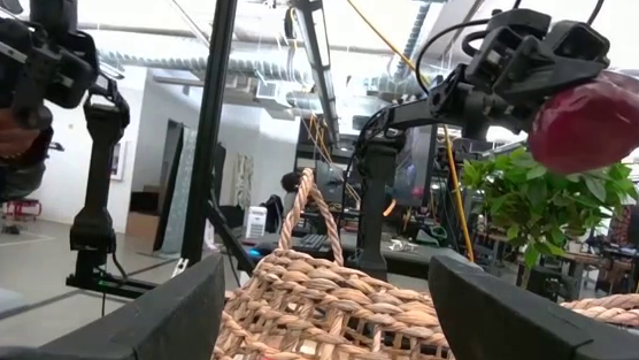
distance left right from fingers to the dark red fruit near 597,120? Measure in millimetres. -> 245 mm to the right, more or less.
